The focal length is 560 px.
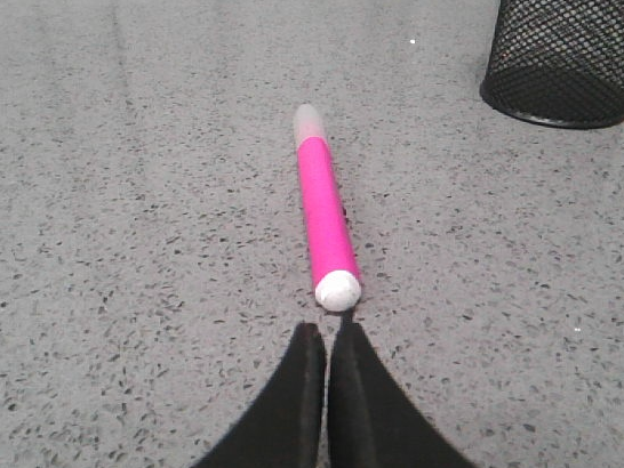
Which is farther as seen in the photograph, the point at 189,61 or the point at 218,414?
the point at 189,61

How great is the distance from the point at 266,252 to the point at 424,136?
11.8 cm

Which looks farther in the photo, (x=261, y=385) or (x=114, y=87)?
(x=114, y=87)

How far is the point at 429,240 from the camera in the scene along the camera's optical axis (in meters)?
0.218

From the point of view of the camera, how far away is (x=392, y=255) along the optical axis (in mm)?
211

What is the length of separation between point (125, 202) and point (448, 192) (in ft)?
0.455

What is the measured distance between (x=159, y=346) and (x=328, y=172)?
3.90 inches

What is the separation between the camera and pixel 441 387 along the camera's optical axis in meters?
0.165

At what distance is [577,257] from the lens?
0.209m

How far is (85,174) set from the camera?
25.9 cm

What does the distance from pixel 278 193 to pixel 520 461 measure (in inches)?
5.57

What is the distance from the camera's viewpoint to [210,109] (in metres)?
0.314

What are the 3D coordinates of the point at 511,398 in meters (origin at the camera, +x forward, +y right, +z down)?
(0.161, 0.056, 0.046)

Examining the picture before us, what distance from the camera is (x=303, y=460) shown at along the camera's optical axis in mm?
70

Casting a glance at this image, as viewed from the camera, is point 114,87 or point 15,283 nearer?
point 15,283

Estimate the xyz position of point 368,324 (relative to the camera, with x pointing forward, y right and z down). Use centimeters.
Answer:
(18.5, 1.8, 2.9)

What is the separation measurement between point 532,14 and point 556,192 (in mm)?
96

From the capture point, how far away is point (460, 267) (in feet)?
0.674

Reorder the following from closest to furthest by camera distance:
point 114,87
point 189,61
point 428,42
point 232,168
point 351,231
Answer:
1. point 351,231
2. point 232,168
3. point 114,87
4. point 189,61
5. point 428,42

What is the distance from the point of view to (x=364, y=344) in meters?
0.103

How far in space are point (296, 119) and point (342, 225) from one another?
0.311 ft

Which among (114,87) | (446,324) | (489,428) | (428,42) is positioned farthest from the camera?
(428,42)

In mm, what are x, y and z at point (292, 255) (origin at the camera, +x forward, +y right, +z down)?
(212, -7, 8)
